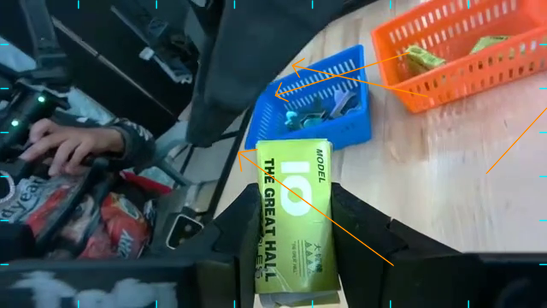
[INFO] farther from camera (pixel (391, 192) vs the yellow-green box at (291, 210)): pixel (391, 192)
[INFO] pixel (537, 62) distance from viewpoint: 9.0 in
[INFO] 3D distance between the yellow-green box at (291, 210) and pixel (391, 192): 7.7 in
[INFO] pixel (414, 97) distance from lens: 10.5 in
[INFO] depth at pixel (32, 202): 23.8 in
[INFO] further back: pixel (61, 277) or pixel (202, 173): pixel (202, 173)
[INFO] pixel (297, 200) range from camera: 3.8 in
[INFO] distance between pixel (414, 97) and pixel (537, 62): 3.7 in
